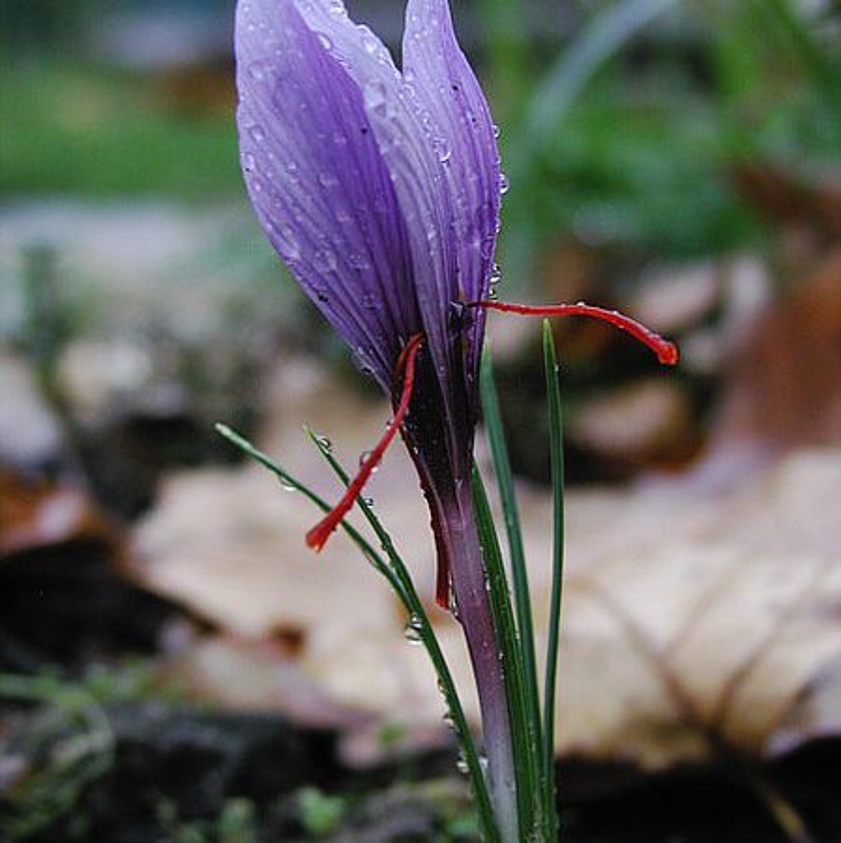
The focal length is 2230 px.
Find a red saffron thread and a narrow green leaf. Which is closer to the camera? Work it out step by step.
Red saffron thread: at (375, 454), depth ≈ 23.3 cm
Narrow green leaf: at (555, 553), depth ≈ 26.0 cm
Depths: 23.3 < 26.0
Closer: red saffron thread
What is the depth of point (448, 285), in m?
0.242
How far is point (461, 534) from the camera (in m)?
0.253
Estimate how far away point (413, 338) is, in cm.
24.2
